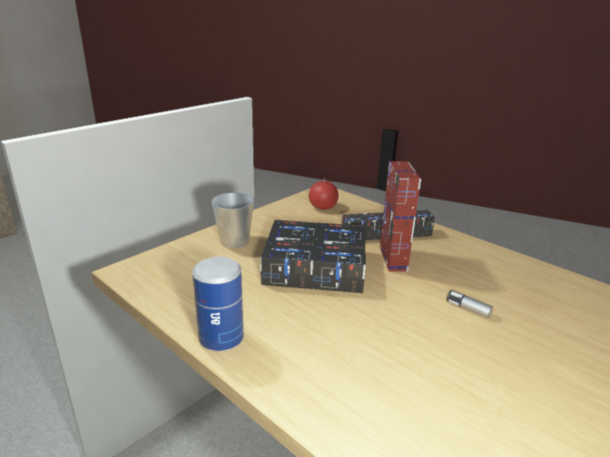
[request] What distance separates the battery seen at (469, 304) from the box seen at (314, 257)?
[reply] About 10.3 in
[request] Can you tell how far the can seen at (219, 303) is from the camera?
[reply] About 25.3 in
[request] Give me the depth of the battery seen at (469, 304).
[reply] About 30.6 in
[request] I'd like the distance from the camera to the cup seen at (233, 218).
[reply] About 35.9 in
[request] Which has the larger depth value, the spot at (222, 317) or the spot at (312, 243)?
[reply] The spot at (312, 243)
[request] Quick check: how far is the can seen at (219, 303) from the cup seen at (233, 218)?
[reply] About 11.6 in
